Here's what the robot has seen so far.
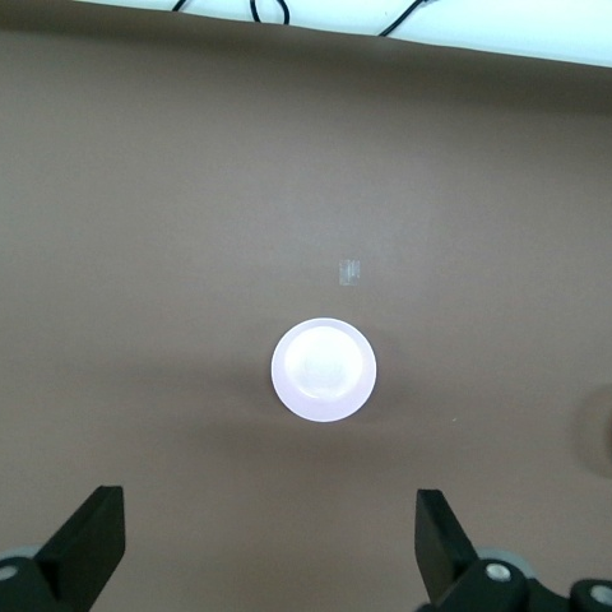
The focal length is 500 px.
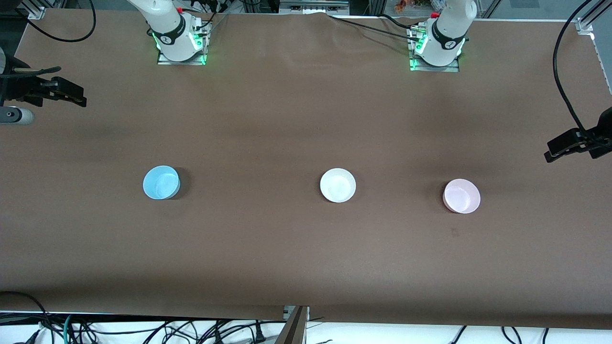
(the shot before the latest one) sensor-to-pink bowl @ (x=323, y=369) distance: 23.5in.
